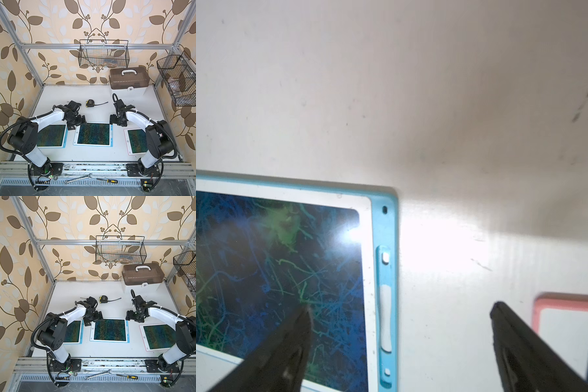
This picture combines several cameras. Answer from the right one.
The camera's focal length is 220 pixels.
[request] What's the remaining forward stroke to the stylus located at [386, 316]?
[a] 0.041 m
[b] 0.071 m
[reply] a
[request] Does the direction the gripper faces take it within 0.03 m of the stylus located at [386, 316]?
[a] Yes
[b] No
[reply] b
